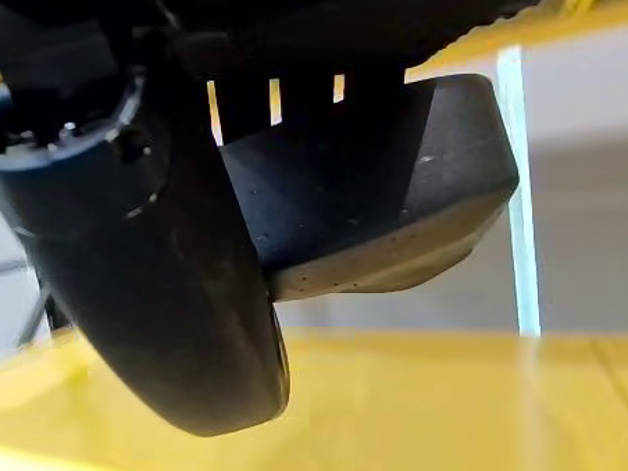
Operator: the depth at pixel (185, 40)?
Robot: 59 millimeters.
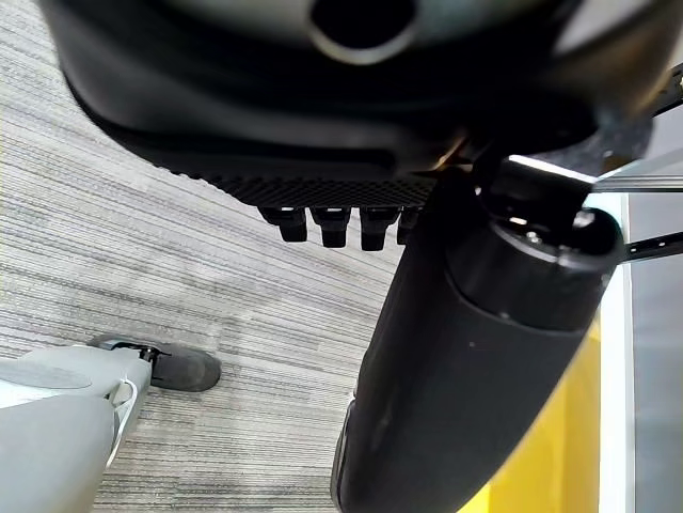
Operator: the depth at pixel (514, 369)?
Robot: 78 millimeters.
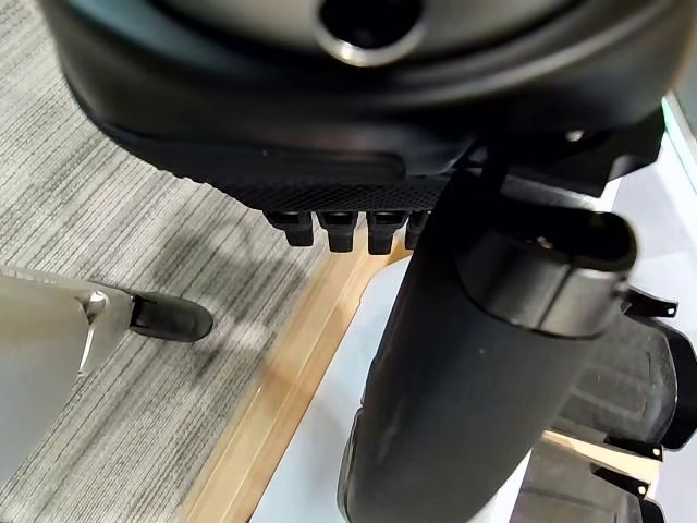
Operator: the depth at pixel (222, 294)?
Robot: 543 millimeters.
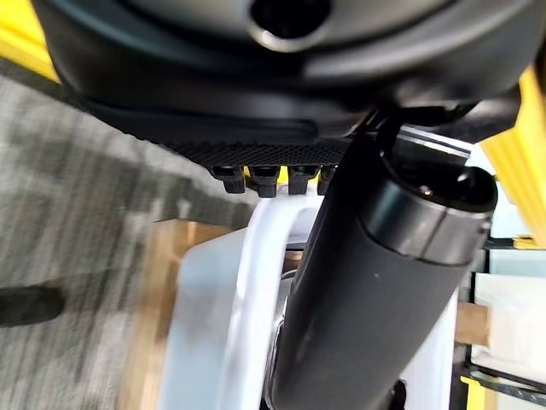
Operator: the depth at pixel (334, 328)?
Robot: 86 millimeters.
